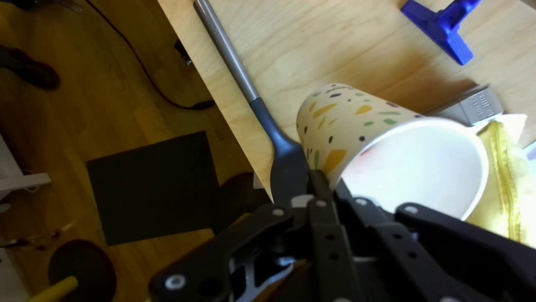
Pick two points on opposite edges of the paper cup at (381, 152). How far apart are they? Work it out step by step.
Real span ≈ 12.0 cm
Edge pixels: (296, 124), (484, 187)
Span in the image = √((484 - 296)² + (187 - 124)²) = 198 px
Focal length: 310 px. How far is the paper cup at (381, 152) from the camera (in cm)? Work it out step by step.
Depth = focal length · real span / span in the image = 310 · 12.0 / 198 = 18.8 cm
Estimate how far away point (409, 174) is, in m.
0.189
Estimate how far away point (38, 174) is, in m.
1.391
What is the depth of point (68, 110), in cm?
136.5
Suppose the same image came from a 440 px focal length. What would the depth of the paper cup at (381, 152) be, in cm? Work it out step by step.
Depth = focal length · real span / span in the image = 440 · 12.0 / 198 = 26.7 cm
